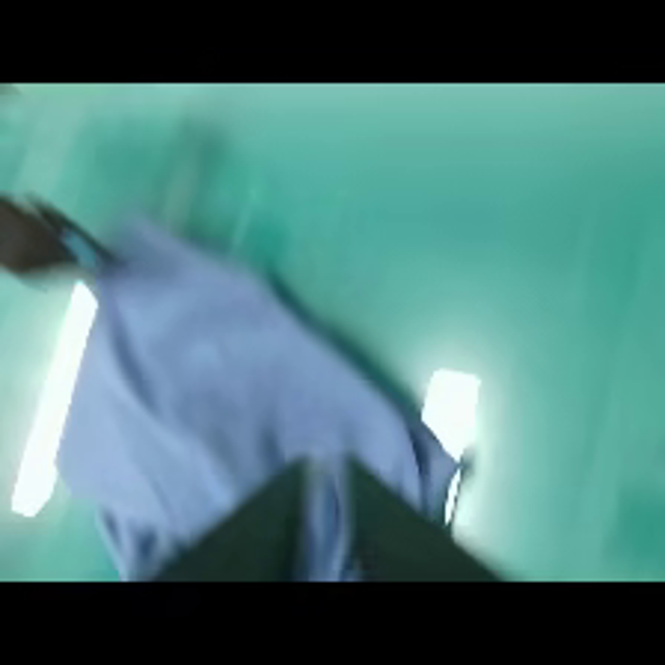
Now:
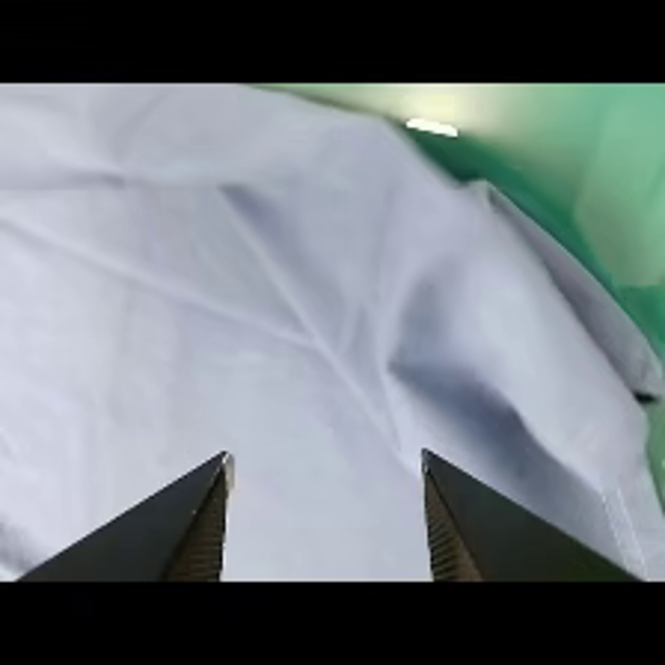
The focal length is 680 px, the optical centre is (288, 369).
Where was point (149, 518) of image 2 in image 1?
on the gripper
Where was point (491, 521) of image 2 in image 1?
on the gripper
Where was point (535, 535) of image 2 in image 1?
on the gripper
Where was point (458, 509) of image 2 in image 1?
on the gripper
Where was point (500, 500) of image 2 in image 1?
on the gripper
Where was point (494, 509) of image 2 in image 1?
on the gripper
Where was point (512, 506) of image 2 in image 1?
on the gripper
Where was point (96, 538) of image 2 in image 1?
on the gripper
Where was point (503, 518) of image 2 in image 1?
on the gripper
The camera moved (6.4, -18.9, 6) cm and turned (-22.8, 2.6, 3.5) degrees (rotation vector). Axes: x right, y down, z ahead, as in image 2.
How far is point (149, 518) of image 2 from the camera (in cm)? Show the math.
Match in image 1: it moves with the camera, so can't triangulate
Depth by eye: about 12.6 cm
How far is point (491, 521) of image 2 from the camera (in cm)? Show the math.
Match in image 1: it moves with the camera, so can't triangulate
Depth by eye: about 13.0 cm
